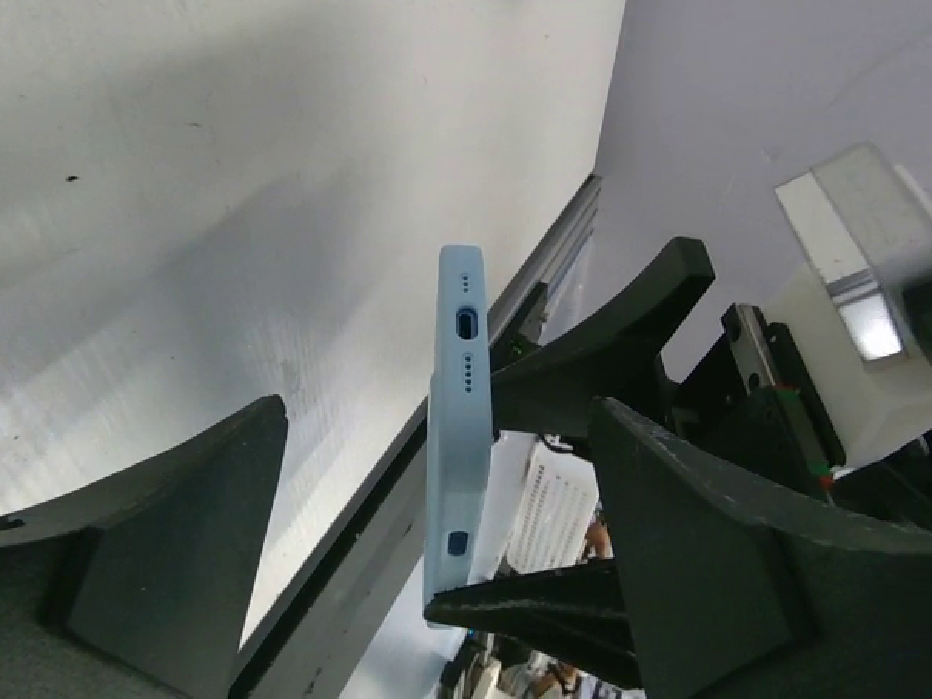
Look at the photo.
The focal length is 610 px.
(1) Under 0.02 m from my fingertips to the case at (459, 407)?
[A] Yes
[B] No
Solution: [A]
